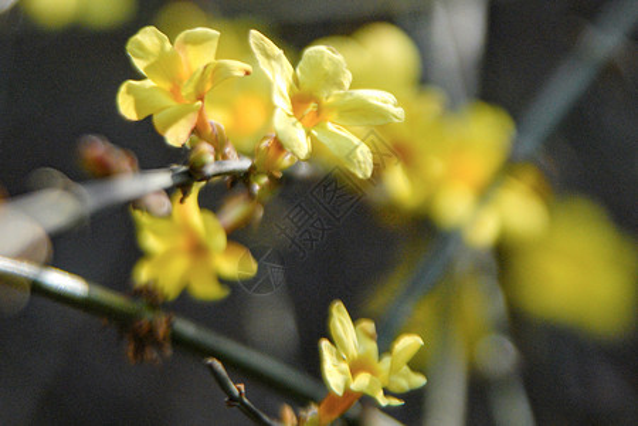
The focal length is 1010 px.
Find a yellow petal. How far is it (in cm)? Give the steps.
Position in the image: (274, 68)
Endpoints: (254, 30), (291, 111)
Size in the image = √((291 - 254)² + (111 - 30)²) = 89 px
Real size ≈ 1.2 cm
Depth = focal length × real size / size in the image = 1010 × 1.2 / 89 = 13.6 cm
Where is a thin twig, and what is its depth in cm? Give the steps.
Position in the image: (108, 192)
Endpoints: (3, 209), (250, 161)
Size in the image = √((250 - 3)² + (209 - 161)²) = 252 px
Real size ≈ 4.4 cm
Depth = focal length × real size / size in the image = 1010 × 4.4 / 252 = 17.6 cm
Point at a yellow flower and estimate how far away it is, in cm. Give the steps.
Position in the image: (322, 104)
Endpoints: (250, 40), (372, 159)
Size in the image = √((372 - 250)² + (159 - 40)²) = 170 px
Real size ≈ 2.3 cm
Depth = focal length × real size / size in the image = 1010 × 2.3 / 170 = 13.7 cm
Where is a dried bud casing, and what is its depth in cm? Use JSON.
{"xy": [272, 156], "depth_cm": 14.2}
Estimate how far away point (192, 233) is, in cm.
17.7
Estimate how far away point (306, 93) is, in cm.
14.1
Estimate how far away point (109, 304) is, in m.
0.16
